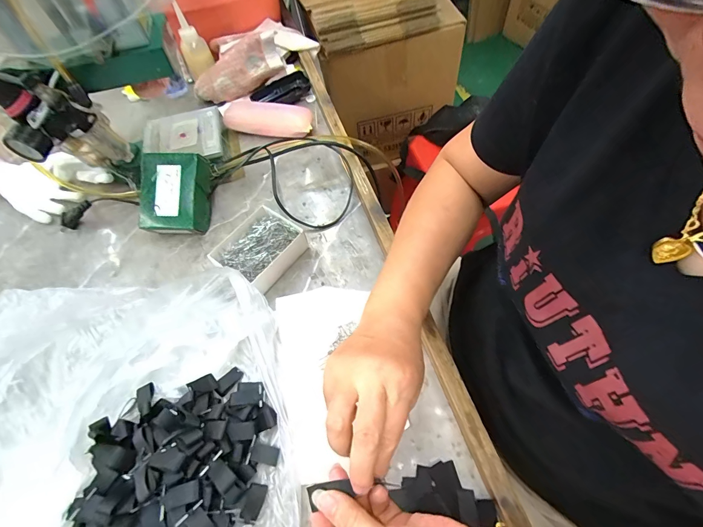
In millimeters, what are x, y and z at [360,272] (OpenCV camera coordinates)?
(11, 11, 445)

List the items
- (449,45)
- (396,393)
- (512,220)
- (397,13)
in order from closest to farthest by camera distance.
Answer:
(396,393) → (512,220) → (397,13) → (449,45)

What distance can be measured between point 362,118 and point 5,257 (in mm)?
727

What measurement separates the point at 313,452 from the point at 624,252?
0.31 m

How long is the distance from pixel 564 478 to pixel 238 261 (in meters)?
0.41

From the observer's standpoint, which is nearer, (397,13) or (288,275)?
(288,275)

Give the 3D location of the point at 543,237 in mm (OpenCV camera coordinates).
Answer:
(136, -18, 242)

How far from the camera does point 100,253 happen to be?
1.611 feet

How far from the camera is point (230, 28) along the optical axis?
0.68m

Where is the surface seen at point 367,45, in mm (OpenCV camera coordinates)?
(33, -443, 696)

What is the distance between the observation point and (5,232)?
0.53 m

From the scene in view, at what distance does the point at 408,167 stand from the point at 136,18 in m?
0.60

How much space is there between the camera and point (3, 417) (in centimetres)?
36.0

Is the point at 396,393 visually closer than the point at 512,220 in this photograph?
Yes

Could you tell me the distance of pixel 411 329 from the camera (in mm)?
285

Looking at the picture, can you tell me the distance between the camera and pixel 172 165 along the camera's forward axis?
46.5cm

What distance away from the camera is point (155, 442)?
1.055 feet

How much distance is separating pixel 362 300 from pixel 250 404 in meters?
0.17

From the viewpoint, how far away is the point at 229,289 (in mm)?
410

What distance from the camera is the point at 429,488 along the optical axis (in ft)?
1.04

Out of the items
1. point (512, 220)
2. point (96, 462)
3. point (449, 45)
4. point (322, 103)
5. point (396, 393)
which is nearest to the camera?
point (396, 393)

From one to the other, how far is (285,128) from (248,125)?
67 millimetres

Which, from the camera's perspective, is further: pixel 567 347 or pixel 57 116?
pixel 57 116
